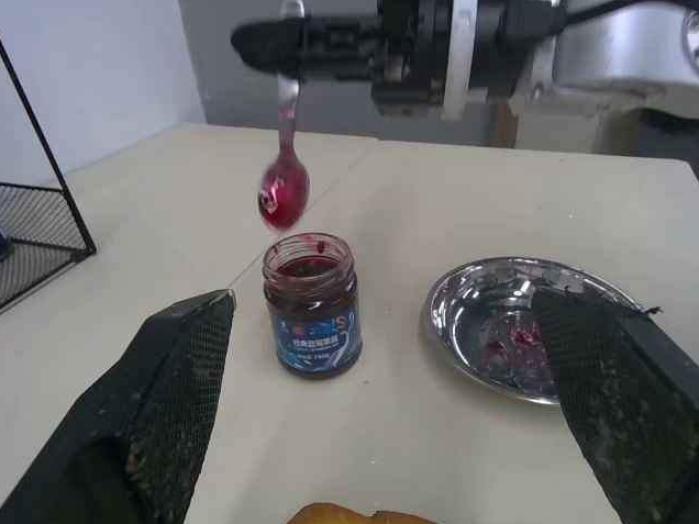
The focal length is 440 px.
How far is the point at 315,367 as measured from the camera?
27.1cm

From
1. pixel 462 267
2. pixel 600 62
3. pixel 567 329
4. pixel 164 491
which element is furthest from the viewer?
pixel 462 267

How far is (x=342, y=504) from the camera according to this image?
0.213m

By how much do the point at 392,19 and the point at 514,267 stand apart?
20.3 cm

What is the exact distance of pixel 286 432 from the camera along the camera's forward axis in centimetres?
25.0

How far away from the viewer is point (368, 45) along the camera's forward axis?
0.210m

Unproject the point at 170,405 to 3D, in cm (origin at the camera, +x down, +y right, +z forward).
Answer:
(2.2, -2.7, 6.5)

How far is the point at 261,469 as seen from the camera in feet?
0.759

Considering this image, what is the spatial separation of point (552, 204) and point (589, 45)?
291 millimetres

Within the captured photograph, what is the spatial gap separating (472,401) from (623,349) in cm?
20.5

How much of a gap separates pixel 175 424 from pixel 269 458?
0.624 ft

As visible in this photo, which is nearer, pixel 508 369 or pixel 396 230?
pixel 508 369

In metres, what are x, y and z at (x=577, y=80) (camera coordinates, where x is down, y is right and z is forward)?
(-0.083, 0.104, 0.196)

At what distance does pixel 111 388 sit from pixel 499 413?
23.5 cm

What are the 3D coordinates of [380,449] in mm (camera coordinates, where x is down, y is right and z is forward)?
(103, 17, 237)

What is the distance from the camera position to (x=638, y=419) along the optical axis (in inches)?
2.57

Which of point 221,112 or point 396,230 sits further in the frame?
point 221,112

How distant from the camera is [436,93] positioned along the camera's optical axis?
21.9 centimetres

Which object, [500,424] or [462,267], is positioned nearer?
[500,424]

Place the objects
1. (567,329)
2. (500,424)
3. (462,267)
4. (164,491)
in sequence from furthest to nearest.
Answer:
(462,267), (500,424), (567,329), (164,491)

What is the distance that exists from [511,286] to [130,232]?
0.386m

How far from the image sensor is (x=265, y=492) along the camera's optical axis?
221 millimetres

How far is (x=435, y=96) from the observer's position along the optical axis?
0.723 feet
